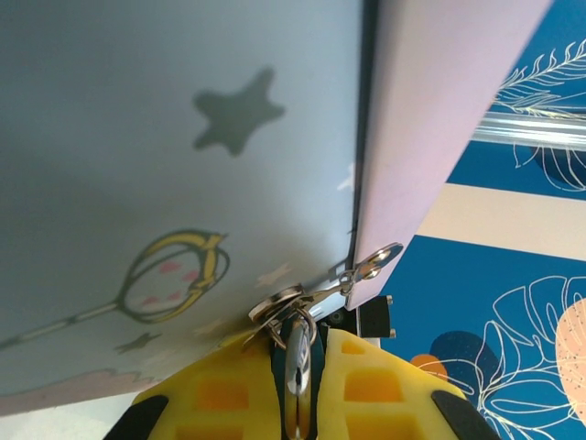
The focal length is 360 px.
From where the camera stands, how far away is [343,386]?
6.6 cm

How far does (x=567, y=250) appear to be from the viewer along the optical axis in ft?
1.973

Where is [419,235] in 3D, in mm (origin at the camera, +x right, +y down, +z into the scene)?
(227, 28, 645)

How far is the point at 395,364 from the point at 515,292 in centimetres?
62.7

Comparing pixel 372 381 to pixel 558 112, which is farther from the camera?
pixel 558 112

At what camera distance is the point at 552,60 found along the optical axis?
0.542 m

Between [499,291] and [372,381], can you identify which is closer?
[372,381]

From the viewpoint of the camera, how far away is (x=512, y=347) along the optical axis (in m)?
0.561

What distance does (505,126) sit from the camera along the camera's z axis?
0.678m

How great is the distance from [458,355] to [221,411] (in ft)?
1.986

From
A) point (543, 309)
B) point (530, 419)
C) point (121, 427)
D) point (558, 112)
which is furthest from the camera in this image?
point (558, 112)

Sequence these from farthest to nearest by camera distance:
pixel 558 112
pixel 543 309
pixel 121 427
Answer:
pixel 558 112, pixel 543 309, pixel 121 427

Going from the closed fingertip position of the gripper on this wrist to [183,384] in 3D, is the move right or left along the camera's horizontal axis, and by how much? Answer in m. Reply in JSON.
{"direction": "left", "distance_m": 0.022}

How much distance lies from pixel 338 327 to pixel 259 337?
0.386ft

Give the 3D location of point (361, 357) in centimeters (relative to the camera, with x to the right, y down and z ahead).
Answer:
(1.4, 2.9, 7.6)

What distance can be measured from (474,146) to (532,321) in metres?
0.330

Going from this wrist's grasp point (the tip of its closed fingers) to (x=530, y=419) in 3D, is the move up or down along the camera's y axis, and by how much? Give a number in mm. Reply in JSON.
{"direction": "down", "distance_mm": 259}

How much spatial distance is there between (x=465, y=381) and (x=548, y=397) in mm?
115

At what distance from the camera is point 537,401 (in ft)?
1.742

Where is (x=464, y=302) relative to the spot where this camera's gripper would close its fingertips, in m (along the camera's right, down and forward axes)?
(0.283, 0.104, 0.501)

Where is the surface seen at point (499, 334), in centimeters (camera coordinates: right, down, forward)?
(32.9, 18.3, 57.0)

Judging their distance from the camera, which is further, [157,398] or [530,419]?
[530,419]

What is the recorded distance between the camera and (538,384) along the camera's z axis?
538 mm

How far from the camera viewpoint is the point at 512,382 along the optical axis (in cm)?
54.4

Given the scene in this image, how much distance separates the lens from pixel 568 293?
57.8cm

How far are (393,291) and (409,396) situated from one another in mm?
579

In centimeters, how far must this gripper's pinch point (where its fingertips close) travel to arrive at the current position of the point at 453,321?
57.4
